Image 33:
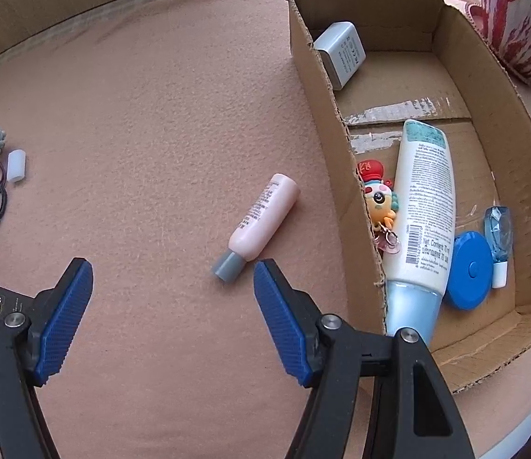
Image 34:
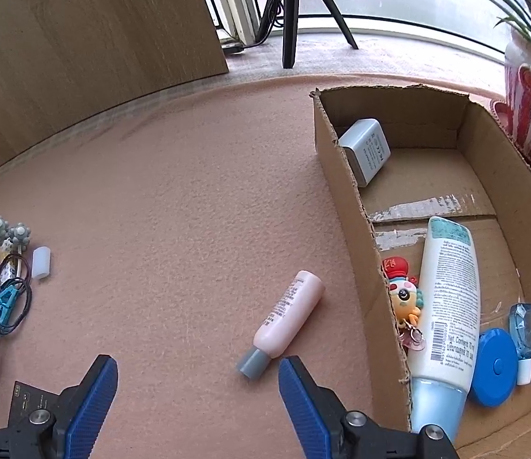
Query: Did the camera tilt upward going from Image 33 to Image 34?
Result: yes
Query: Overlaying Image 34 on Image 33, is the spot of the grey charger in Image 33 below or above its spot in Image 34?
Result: above
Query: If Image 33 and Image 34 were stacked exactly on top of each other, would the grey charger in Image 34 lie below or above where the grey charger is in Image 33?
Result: below
